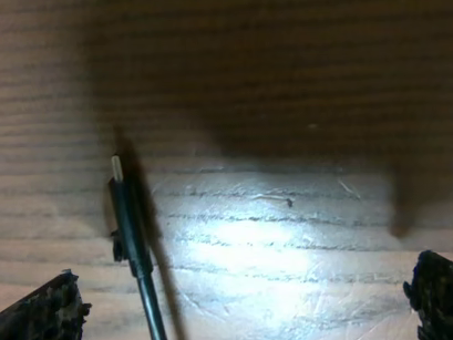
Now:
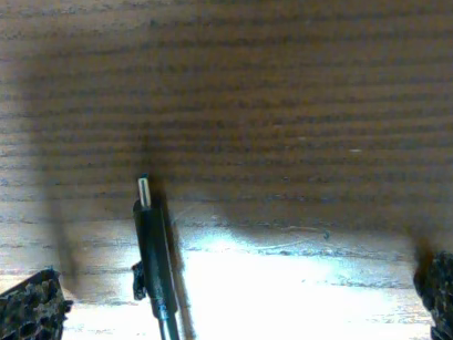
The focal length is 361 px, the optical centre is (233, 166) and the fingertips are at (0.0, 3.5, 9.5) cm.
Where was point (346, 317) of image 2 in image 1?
[311, 277]
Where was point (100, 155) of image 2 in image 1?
[81, 134]
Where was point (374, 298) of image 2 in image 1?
[337, 260]
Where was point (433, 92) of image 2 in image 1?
[382, 72]
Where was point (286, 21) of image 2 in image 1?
[244, 9]
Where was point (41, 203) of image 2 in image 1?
[38, 177]
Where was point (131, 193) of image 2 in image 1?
[108, 168]
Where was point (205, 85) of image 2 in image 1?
[172, 71]
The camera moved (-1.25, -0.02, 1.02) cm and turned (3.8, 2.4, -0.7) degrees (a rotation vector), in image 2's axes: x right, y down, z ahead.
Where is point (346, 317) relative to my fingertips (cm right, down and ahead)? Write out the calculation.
In image 1: (311, 277)
Lens distortion: small
With the camera's turn undone = (311, 277) rotated by (-3.8, -2.4, 0.7) degrees = (295, 304)
Shift in x = 295 - 346 = -51 px
Pixels from centre = 295 - 233 = 62 px
Depth = (focal length · move right - pixels from centre · move ahead) / shift = (361 · (-1.25) - 62 · 1.02) / (-51) = (-451.25 - 63.24) / (-51) = -514.49 / (-51) = 10.1 cm
Right of the camera = (x - centre x) · depth / focal length = (346 - 233) · 10.1 / 361 = 3.2 cm
Down from the camera = (y - centre y) · depth / focal length = (317 - 166) · 10.1 / 361 = 4.2 cm
Offset = (right, down, depth) - fingertips = (3.2, 4.2, 10.1) - (0.0, 3.5, 9.5) = (3.2, 0.7, 0.6) cm
Is that point where the fingertips would close? maybe
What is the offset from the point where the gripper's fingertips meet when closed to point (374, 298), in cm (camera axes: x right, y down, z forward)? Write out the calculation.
In image 1: (337, 260)
Lens distortion: small
With the camera's turn undone = (337, 260) rotated by (-3.8, -2.4, 0.7) degrees = (321, 286)
Shift in x = 321 - 374 = -53 px
Pixels from centre = 321 - 233 = 88 px
Depth = (focal length · move right - pixels from centre · move ahead) / shift = (361 · (-1.25) - 88 · 1.02) / (-53) = (-451.25 - 89.76) / (-53) = -541.01 / (-53) = 10.2 cm
Right of the camera = (x - centre x) · depth / focal length = (374 - 233) · 10.2 / 361 = 4.0 cm
Down from the camera = (y - centre y) · depth / focal length = (298 - 166) · 10.2 / 361 = 3.7 cm
Offset = (right, down, depth) - fingertips = (4.0, 3.7, 10.2) - (0.0, 3.5, 9.5) = (4.0, 0.2, 0.7) cm
Is that point where the fingertips would close? maybe
